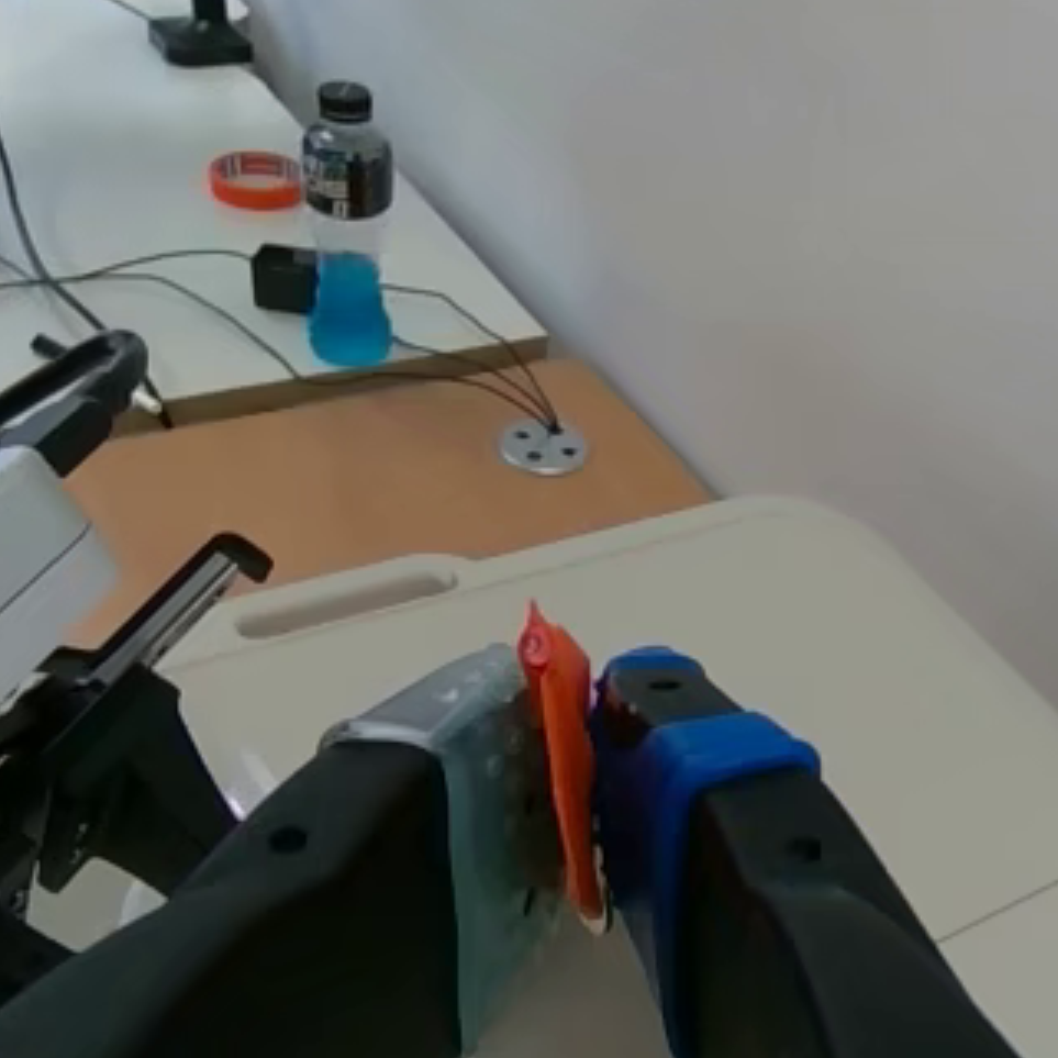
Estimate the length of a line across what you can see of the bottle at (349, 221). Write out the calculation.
Real size ~ 22.4 cm
Opposite edges: (349, 84), (349, 364)
Size in pixels = 364 - 84 = 280 px
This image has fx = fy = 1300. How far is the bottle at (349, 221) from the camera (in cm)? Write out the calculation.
Distance from the camera = focal length * real size / size in pixels = 1300 * 22.4 / 280 = 104.0 cm
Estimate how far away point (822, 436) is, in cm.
91.5
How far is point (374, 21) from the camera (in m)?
1.31
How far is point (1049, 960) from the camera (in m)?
0.51
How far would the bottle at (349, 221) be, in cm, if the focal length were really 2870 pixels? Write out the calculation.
Distance from the camera = focal length * real size / size in pixels = 2870 * 22.4 / 280 = 229.6 cm
